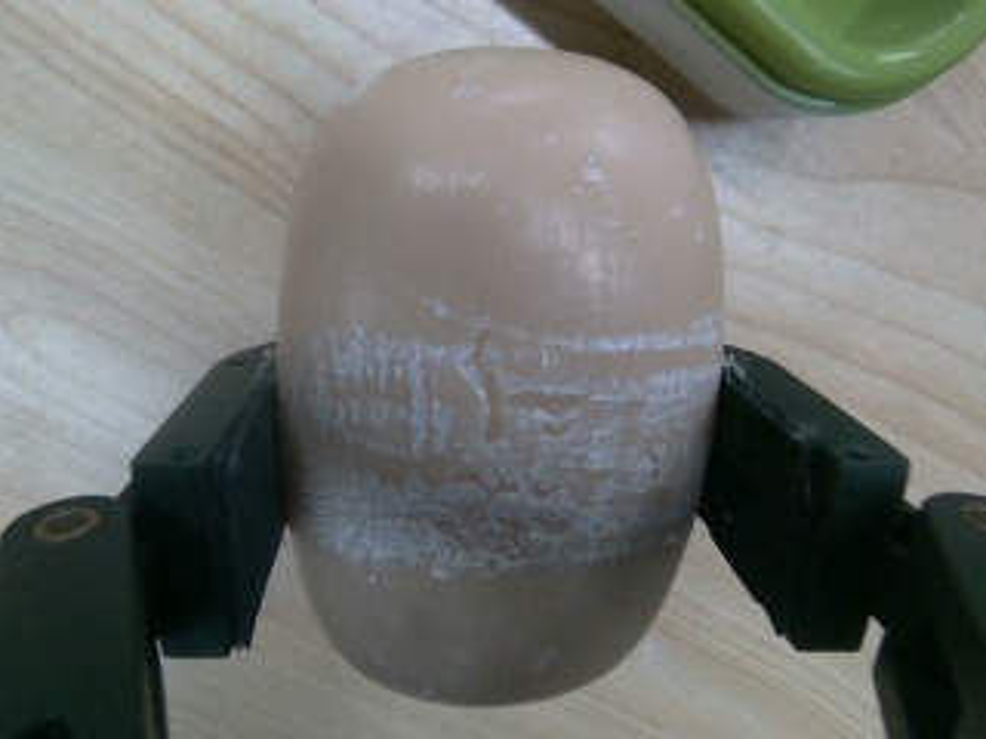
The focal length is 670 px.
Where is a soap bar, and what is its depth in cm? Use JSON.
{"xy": [500, 318], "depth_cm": 7.2}
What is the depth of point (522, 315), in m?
0.07
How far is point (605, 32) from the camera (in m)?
0.12
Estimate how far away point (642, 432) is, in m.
0.08
